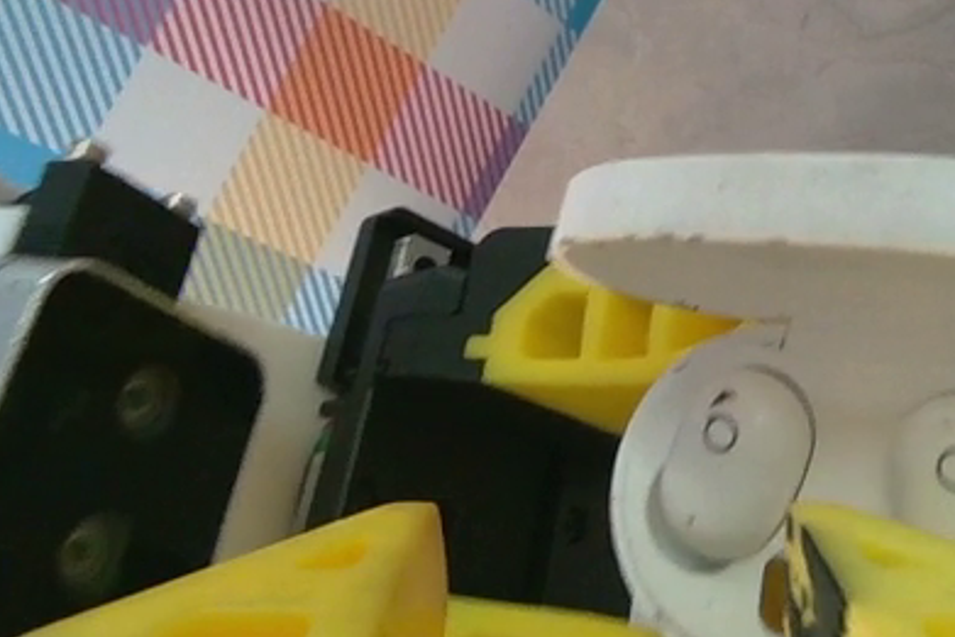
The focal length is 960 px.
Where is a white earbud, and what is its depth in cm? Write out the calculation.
Pixel: (736, 467)
Edge pixels: (694, 553), (778, 374)
Size in pixels = √((778 − 694)² + (553 − 374)²) = 198 px
Actual size ≈ 2.2 cm
Depth = focal length × actual size ÷ size in pixels = 960 × 2.2 ÷ 198 = 10.7 cm
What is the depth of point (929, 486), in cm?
9.7
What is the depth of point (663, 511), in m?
0.112
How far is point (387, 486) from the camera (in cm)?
14.9
